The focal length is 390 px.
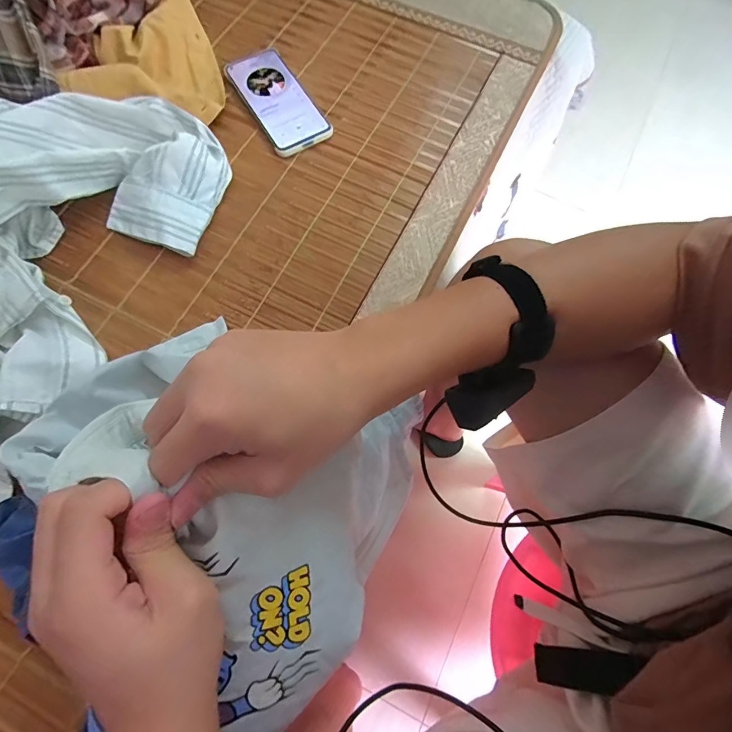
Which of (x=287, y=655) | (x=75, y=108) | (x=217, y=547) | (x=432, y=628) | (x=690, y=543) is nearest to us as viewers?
(x=217, y=547)

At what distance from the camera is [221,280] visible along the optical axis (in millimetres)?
415

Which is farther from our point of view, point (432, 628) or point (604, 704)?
point (432, 628)

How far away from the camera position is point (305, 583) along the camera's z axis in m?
0.248

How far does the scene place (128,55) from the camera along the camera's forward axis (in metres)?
0.453

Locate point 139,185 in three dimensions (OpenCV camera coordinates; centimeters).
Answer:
(-23.3, -18.6, 40.4)

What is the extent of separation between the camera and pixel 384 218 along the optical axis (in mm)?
443

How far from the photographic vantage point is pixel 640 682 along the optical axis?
0.298 metres

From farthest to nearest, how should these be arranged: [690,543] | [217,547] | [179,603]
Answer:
[690,543] > [217,547] > [179,603]

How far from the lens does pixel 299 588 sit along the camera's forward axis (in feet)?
0.806

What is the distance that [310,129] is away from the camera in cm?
46.7

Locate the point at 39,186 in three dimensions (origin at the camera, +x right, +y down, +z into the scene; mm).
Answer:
(-315, -174, 378)

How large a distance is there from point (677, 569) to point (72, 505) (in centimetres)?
45.5

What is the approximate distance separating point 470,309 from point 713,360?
0.178m

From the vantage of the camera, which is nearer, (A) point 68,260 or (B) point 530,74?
(A) point 68,260

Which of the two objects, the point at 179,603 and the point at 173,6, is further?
the point at 173,6

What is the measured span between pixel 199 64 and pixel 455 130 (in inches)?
13.30

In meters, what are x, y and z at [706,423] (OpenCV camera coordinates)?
(0.287, 0.048, 0.329)

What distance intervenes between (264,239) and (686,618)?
532 mm

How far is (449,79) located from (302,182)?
25.3 centimetres

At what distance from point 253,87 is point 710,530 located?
66.2cm

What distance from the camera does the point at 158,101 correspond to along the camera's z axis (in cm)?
42.0

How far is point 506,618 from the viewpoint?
0.495 m
